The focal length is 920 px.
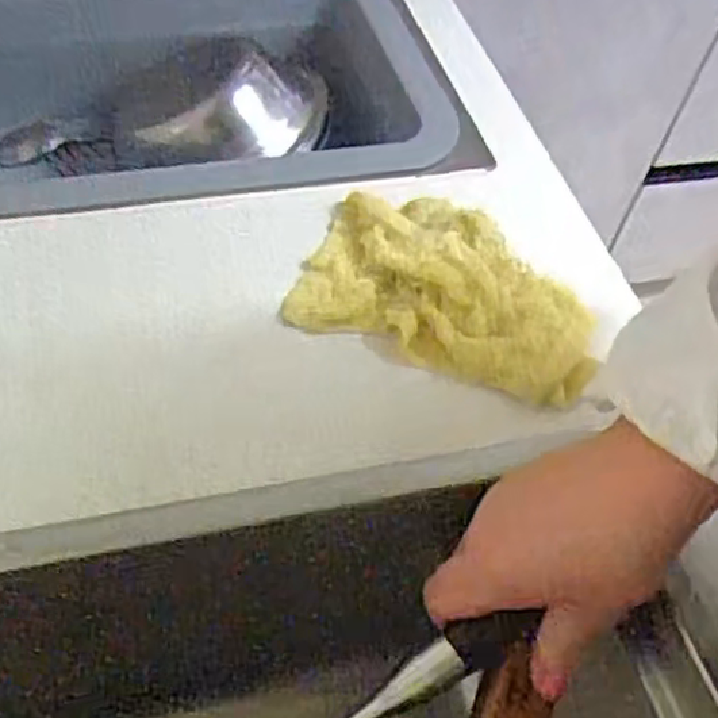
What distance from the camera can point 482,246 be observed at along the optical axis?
0.509 metres

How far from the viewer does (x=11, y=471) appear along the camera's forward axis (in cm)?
41.9

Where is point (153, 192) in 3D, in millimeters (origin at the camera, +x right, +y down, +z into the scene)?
(-121, -98, 533)

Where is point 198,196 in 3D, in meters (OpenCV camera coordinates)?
(-0.095, -0.096, 0.538)

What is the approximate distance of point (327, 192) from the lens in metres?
0.560

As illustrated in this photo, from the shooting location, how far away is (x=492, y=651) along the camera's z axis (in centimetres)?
42.1

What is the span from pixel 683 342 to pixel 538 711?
172mm

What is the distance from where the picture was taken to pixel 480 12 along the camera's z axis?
3.456ft

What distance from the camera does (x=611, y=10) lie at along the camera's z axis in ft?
3.612

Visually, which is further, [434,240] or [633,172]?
[633,172]

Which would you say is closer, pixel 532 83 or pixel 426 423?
pixel 426 423

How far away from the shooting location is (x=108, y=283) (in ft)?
1.626

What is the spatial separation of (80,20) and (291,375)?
1.203 ft

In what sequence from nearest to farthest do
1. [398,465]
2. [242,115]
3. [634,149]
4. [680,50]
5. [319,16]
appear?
[398,465] → [242,115] → [319,16] → [680,50] → [634,149]

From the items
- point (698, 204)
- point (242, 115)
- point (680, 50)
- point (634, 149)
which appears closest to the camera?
point (242, 115)

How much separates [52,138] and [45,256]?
0.789ft

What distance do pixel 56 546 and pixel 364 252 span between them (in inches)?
9.30

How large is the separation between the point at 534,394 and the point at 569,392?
1.8 centimetres

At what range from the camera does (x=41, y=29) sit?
26.35 inches

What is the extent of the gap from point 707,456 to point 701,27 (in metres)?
0.964

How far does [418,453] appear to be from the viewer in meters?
0.444

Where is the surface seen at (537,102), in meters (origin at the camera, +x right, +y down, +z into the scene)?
(0.229, -0.333, 1.208)
